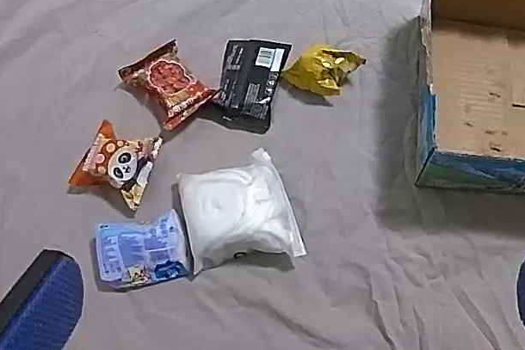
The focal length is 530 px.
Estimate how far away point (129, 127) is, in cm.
62.5
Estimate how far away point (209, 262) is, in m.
0.53
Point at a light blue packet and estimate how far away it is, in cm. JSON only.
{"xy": [143, 250], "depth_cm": 51.8}
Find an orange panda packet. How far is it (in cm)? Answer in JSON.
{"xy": [117, 170], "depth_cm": 56.0}
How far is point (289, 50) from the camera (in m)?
0.68
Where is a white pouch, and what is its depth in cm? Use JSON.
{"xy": [240, 220], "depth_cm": 52.0}
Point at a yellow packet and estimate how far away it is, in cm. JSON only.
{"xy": [324, 67], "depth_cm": 62.1}
